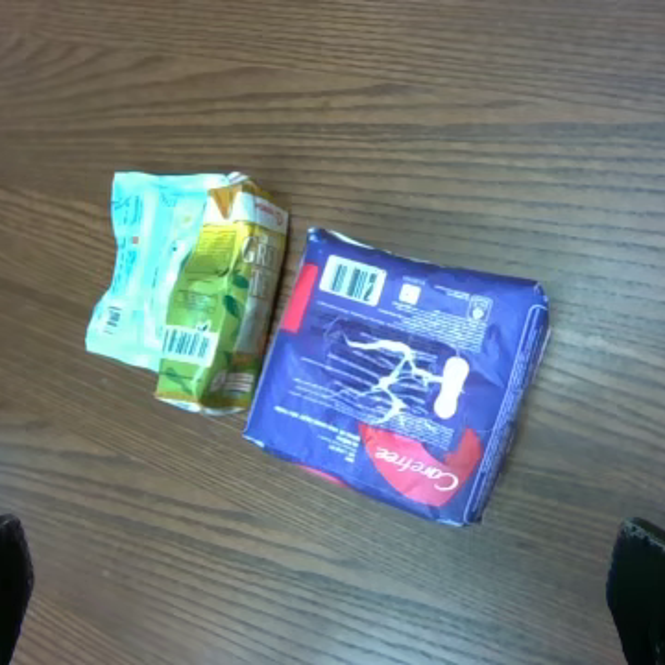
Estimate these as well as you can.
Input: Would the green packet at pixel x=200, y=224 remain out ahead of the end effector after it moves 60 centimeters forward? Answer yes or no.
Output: no
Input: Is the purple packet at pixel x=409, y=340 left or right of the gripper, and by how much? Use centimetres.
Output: right by 4.4 centimeters
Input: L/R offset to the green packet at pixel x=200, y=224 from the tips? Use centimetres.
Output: left by 7.5 centimeters
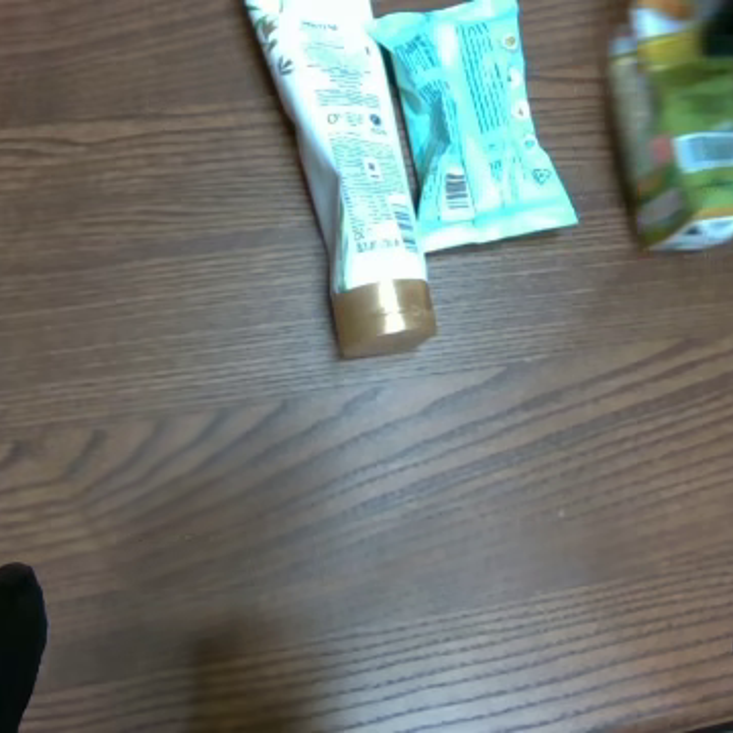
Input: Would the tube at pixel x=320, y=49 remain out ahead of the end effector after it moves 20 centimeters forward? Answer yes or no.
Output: yes
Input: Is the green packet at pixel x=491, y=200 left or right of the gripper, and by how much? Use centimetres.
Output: right by 5.8 centimeters
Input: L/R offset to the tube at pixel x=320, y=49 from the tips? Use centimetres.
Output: left by 2.9 centimeters
